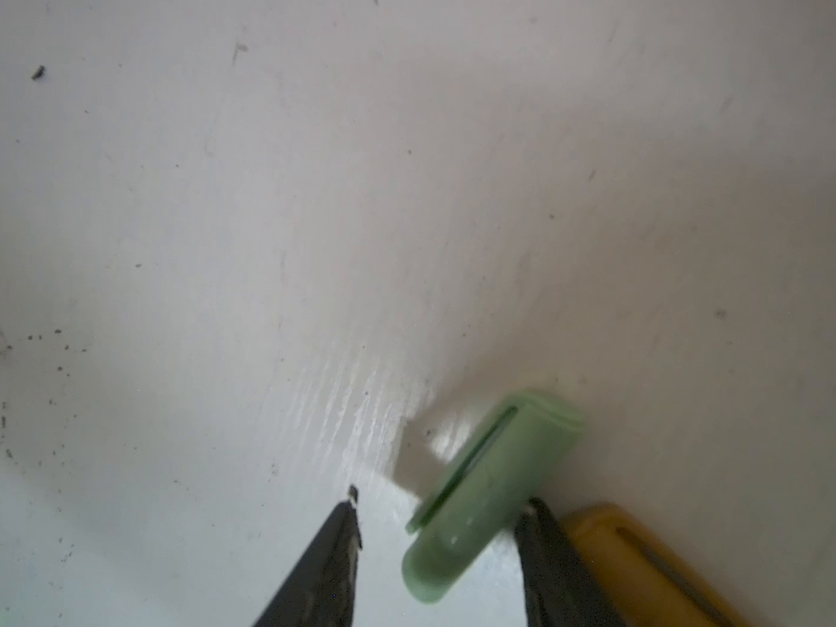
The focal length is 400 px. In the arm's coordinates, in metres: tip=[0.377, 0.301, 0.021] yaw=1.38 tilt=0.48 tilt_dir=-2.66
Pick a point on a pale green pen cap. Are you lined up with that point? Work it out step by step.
Pale green pen cap: at (523, 437)
Where the gripper would land: (440, 515)
Offset right in the picture: about 0.019 m
Offset up in the picture: about 0.021 m
Picture right, in the arm's axes = (cos(yaw), sin(yaw)) = (cos(1.38), sin(1.38)) = (0.190, 0.982)
Picture up, in the arm's axes = (-sin(yaw), cos(yaw)) = (-0.982, 0.190)
Move = offset right * picture right + offset up * picture up = 0.019 * (0.190, 0.982) + 0.021 * (-0.982, 0.190) = (-0.017, 0.023) m
New position = tip + move = (0.377, 0.301) + (-0.017, 0.023) = (0.360, 0.324) m
Distance to move = sqrt((-0.017)^2 + 0.023^2) = 0.029 m
Lined up (within 0.02 m)? 0.029 >= 0.02, so no
